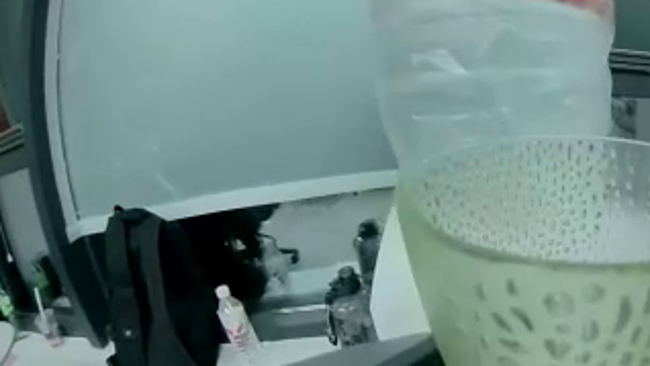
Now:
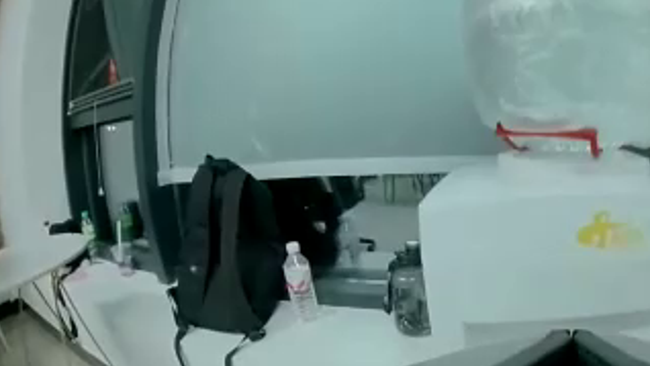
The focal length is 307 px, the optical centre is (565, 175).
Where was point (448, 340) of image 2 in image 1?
out of view
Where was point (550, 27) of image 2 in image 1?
[474, 113]
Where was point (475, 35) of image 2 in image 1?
[392, 110]
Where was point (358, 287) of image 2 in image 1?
[295, 317]
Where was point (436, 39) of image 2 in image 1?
[343, 48]
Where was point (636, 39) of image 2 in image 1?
[562, 115]
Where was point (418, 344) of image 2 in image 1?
out of view
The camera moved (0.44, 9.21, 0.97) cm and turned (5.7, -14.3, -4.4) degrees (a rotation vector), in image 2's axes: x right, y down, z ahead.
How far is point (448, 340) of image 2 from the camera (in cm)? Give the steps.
Same point in image 1: out of view, so can't triangulate
Estimated depth ~ 22.9 cm
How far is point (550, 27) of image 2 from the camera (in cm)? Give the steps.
Same point in image 1: (474, 113)
Lens distortion: too large to triangulate
Estimated depth ~ 23.5 cm
